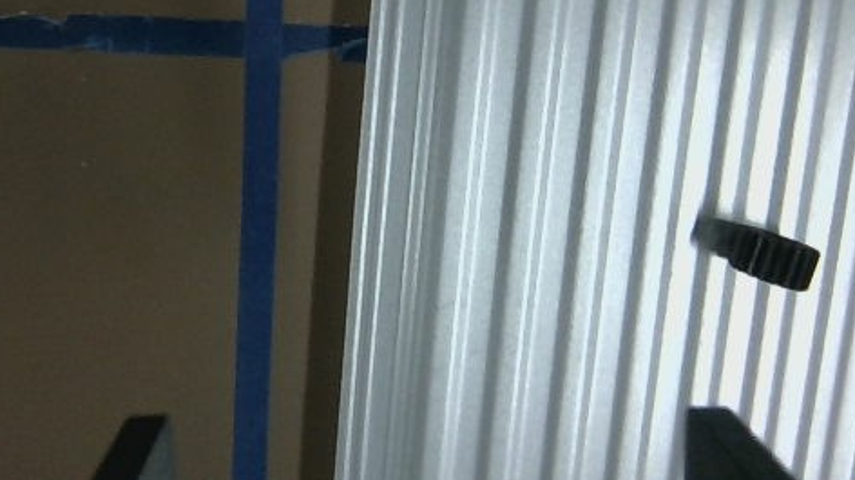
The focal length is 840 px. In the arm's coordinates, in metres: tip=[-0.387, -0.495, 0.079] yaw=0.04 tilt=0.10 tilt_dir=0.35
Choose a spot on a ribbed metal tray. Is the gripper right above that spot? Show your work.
Ribbed metal tray: at (656, 4)
Spot straight below the gripper: (377, 310)
Gap right in the image ≈ 0.079 m
Gap up in the image ≈ 0.083 m
Image right, in the arm's axes = (cos(yaw), sin(yaw)) = (cos(0.04), sin(0.04)) = (0.999, 0.040)
Image up, in the arm's axes = (-sin(yaw), cos(yaw)) = (-0.040, 0.999)
Move = gap right × image right + gap up × image up = 0.079 × (0.999, 0.040) + 0.083 × (-0.040, 0.999) = (0.076, 0.086) m
Target = tip + move = (-0.387, -0.495) + (0.076, 0.086) = (-0.311, -0.409) m
Distance to move = √(0.076² + 0.086²) = 0.115 m
Lined up (within 0.02 m)? 0.115 ≥ 0.02, so no
